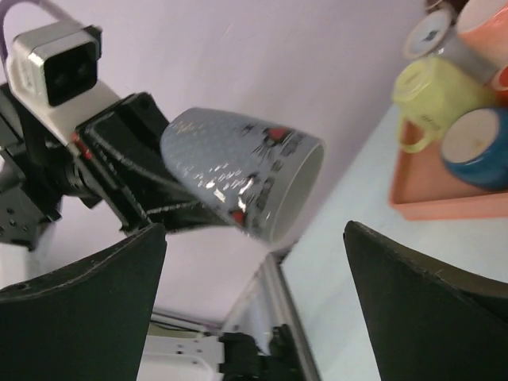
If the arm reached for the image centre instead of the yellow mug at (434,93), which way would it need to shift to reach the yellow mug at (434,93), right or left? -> right
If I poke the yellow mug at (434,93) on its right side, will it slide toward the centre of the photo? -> yes
